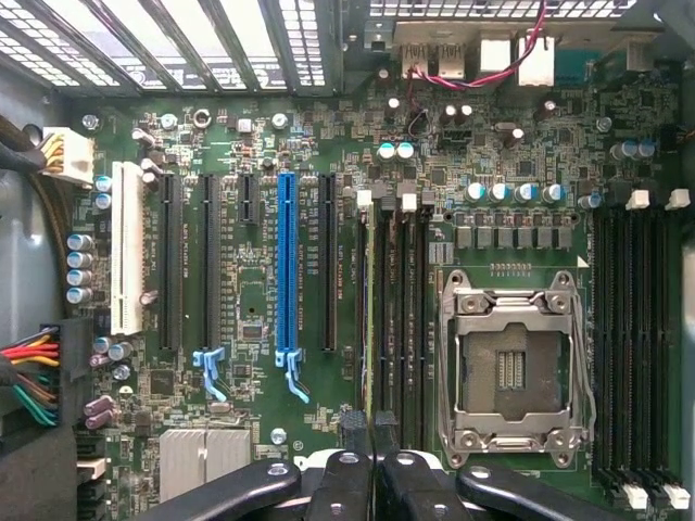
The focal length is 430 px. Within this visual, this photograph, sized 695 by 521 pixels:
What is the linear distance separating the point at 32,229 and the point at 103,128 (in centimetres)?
6.3

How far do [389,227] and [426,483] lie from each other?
0.148m

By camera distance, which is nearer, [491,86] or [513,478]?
[513,478]

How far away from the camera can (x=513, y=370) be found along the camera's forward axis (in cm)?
22.3

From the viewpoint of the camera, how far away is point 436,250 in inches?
8.87

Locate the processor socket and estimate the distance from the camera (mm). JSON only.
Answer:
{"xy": [512, 365], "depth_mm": 223}

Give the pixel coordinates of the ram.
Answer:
(370, 325)

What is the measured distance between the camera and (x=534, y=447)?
0.220m

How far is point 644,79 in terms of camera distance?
0.226 metres

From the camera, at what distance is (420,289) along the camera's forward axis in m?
0.223

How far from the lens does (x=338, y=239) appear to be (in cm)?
22.5

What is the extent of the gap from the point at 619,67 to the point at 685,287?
119 millimetres

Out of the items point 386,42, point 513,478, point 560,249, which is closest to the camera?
point 513,478

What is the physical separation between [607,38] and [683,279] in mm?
130

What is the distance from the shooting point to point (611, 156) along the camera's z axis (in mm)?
226

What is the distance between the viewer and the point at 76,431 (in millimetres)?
223

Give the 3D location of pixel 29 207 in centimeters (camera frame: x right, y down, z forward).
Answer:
(-15.6, -2.8, 20.8)

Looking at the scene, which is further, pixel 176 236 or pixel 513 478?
pixel 176 236

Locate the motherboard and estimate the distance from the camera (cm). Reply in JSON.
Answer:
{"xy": [251, 434], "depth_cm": 22.4}

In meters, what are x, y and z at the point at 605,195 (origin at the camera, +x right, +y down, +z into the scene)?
(0.136, -0.037, 0.223)
